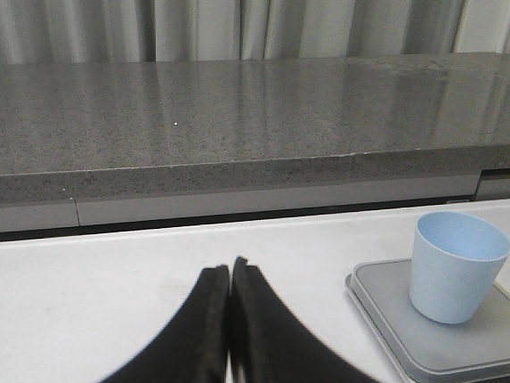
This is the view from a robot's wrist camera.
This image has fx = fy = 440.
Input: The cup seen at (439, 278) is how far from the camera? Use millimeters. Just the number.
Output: 371
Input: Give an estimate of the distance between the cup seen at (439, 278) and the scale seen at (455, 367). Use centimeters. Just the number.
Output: 7.2
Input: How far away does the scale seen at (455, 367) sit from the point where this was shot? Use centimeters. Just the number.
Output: 35.9
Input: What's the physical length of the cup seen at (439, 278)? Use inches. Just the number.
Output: 4.0
